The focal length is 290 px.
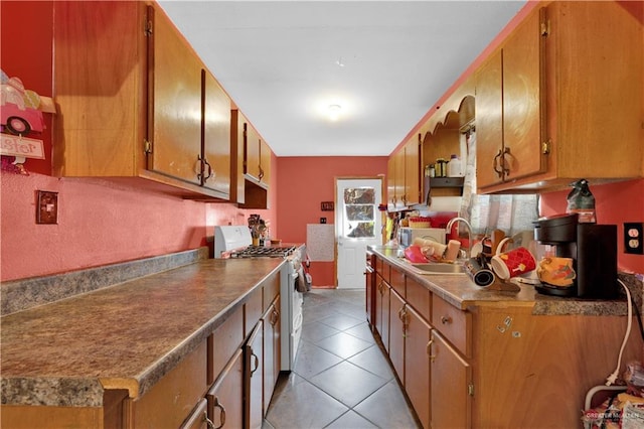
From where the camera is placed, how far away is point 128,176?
1.05 metres

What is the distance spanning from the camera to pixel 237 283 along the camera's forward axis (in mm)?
1336

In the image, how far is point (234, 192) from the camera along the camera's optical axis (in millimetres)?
2150

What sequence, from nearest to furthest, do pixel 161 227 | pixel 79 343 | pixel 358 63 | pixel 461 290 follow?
pixel 79 343 → pixel 461 290 → pixel 161 227 → pixel 358 63

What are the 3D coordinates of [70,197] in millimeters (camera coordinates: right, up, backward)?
(-968, 64, -1113)

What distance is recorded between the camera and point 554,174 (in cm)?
108

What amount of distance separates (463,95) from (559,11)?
0.82 metres

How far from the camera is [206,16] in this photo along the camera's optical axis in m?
1.72

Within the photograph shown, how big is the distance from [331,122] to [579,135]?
267 cm

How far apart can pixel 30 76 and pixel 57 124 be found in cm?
16

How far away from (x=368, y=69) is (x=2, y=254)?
231cm

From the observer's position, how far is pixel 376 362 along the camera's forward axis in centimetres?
246

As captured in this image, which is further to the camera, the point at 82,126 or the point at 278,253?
the point at 278,253

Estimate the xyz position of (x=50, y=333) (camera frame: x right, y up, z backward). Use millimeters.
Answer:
(-678, -298, -721)

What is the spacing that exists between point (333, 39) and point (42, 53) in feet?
4.92

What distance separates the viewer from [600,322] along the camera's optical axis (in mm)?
1035

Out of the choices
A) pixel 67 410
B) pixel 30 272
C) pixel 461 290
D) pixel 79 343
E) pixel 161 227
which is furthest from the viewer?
pixel 161 227

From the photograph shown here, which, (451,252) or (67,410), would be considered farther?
(451,252)

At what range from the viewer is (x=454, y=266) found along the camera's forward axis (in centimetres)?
210

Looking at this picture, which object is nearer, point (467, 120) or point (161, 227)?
point (161, 227)

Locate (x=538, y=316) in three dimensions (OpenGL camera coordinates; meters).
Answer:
(0.78, -0.37, -1.04)

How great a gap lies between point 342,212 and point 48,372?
4794mm

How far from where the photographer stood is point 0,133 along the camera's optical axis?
33.6 inches
